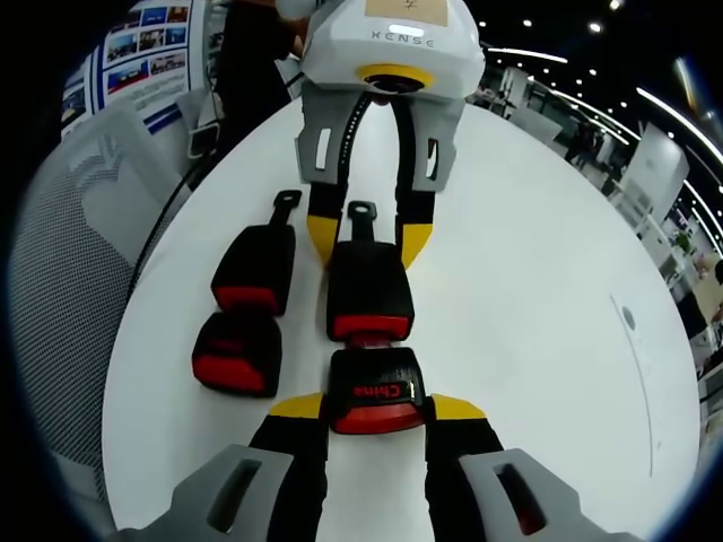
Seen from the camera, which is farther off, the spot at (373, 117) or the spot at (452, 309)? spot at (373, 117)
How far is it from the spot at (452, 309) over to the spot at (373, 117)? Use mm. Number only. 529
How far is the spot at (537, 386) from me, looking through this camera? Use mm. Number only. 139
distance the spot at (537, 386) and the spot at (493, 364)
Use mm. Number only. 47
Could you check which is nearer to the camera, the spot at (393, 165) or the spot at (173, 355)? spot at (173, 355)
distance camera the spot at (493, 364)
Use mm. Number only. 151
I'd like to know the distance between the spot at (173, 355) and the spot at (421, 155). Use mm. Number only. 225
